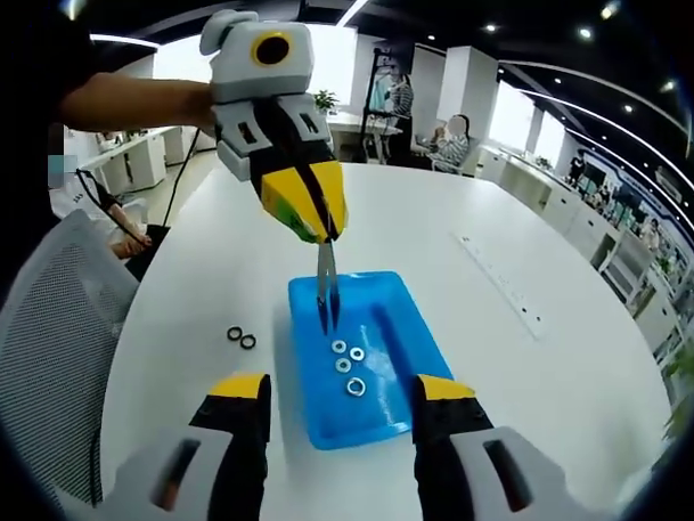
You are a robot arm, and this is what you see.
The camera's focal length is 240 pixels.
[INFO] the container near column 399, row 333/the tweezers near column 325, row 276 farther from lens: container
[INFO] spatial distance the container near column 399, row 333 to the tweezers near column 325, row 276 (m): 0.141
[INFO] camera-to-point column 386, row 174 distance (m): 0.736
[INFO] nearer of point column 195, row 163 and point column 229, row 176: point column 229, row 176
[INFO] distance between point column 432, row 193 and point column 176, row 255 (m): 0.659
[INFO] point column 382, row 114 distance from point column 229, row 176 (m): 1.487
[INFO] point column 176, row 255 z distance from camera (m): 0.326
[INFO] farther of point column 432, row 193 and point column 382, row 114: point column 382, row 114
